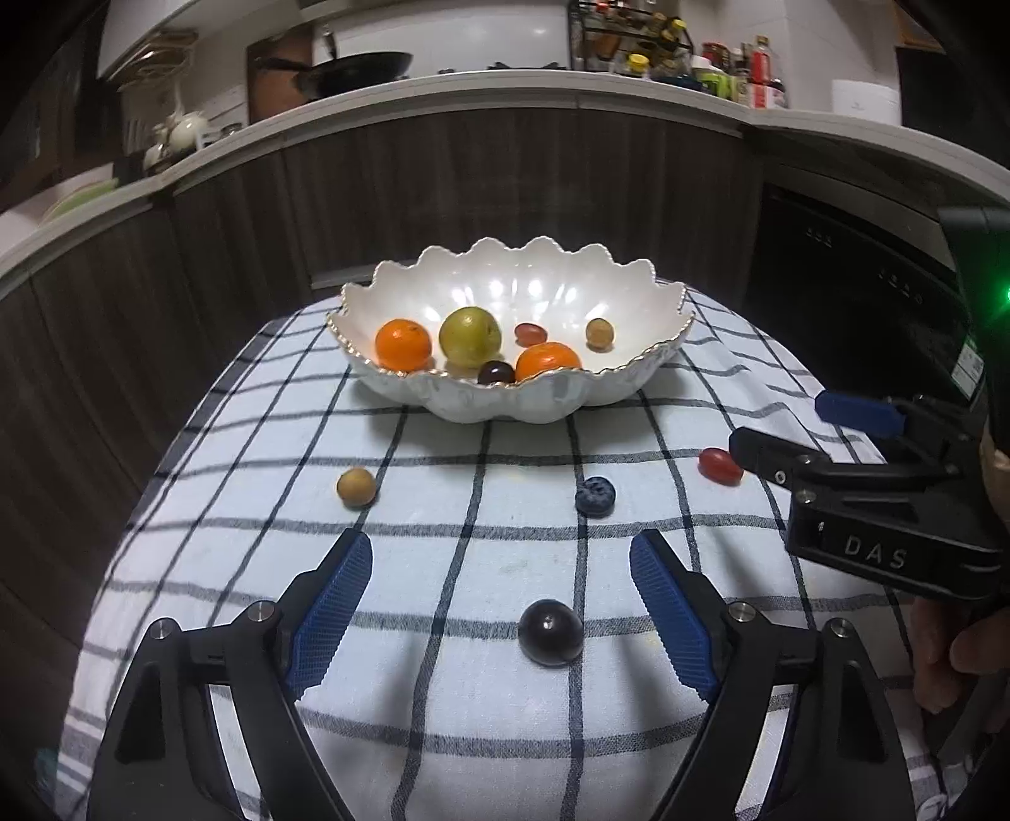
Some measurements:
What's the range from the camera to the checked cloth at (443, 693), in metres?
It's roughly 0.131 metres from the lens.
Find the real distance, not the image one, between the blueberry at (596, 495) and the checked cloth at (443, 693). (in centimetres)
12.3 centimetres
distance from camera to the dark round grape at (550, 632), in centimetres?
About 13.3 centimetres from the camera.
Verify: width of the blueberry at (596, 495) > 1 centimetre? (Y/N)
Y.
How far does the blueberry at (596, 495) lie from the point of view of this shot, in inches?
Close to 7.7 inches.
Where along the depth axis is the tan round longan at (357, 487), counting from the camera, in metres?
Looks like 0.205 metres.
